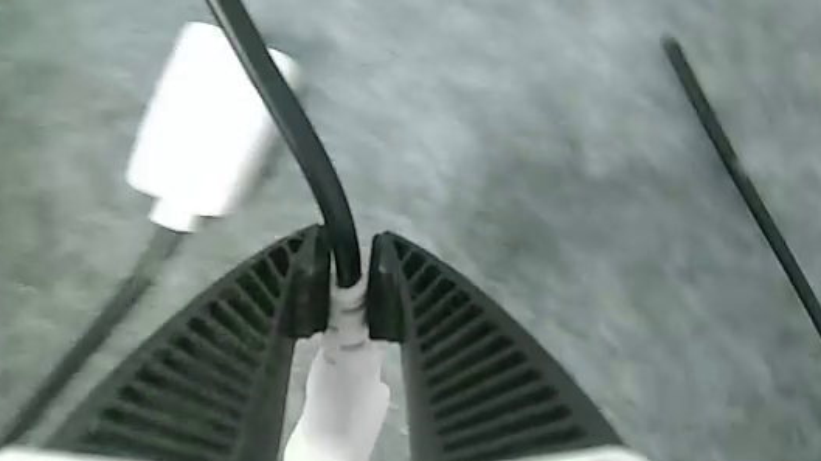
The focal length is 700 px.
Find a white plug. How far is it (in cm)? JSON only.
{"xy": [208, 132], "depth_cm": 19.0}
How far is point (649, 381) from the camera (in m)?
0.20
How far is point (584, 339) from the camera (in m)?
0.20
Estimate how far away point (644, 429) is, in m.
0.20
